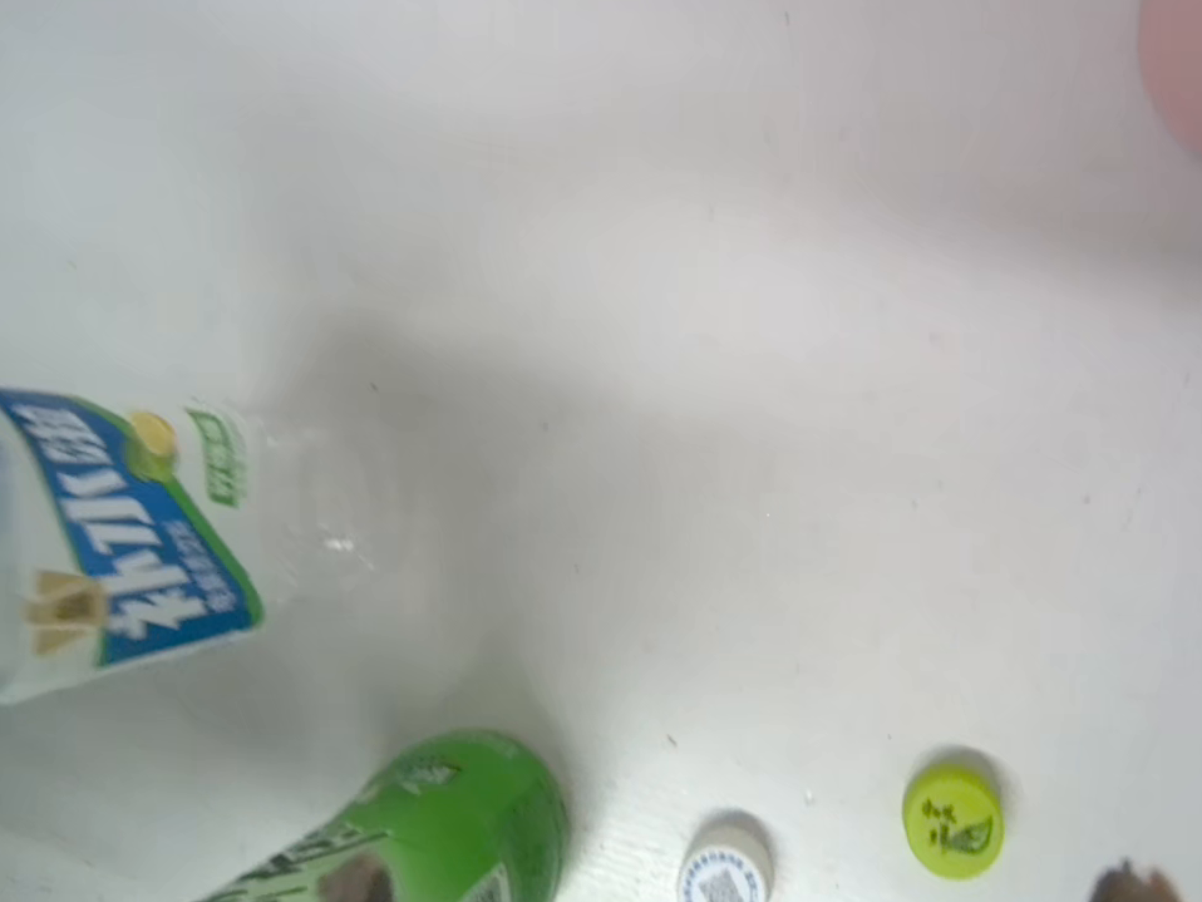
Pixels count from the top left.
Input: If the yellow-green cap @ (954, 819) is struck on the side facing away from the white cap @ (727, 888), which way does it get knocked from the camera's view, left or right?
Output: Left
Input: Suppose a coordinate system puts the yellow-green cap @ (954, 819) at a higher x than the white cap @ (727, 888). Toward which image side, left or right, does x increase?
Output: Right
